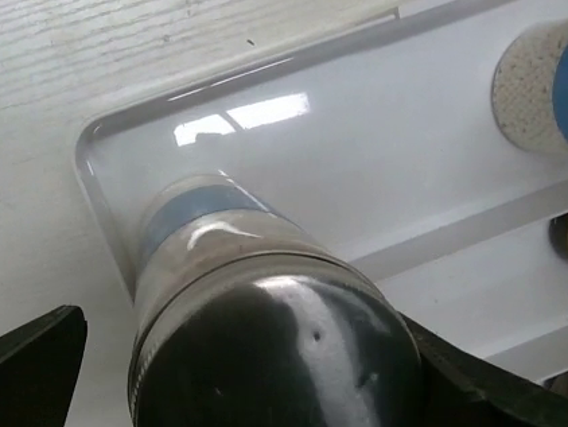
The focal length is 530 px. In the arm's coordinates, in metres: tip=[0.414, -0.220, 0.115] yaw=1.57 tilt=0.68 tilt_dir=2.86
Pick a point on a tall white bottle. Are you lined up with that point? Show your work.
Tall white bottle: pixel (269, 404)
Going straight down, the gripper lands at: (226, 320)
Gap right in the picture ≈ -0.001 m
Gap up in the picture ≈ 0.002 m
Picture right, in the arm's axes = (cos(yaw), sin(yaw)) = (cos(1.57), sin(1.57)) = (0.001, 1.000)
Picture up, in the arm's axes = (-sin(yaw), cos(yaw)) = (-1.000, 0.001)
Move = gap right × picture right + gap up × picture up = -0.001 × (0.001, 1.000) + 0.002 × (-1.000, 0.001) = (-0.002, -0.001) m
New position = tip + move = (0.414, -0.220) + (-0.002, -0.001) = (0.412, -0.221) m
Distance to move = √((-0.002)² + (-0.001)²) = 0.002 m
Lined up (within 0.02 m)? 0.002 < 0.02, so yes
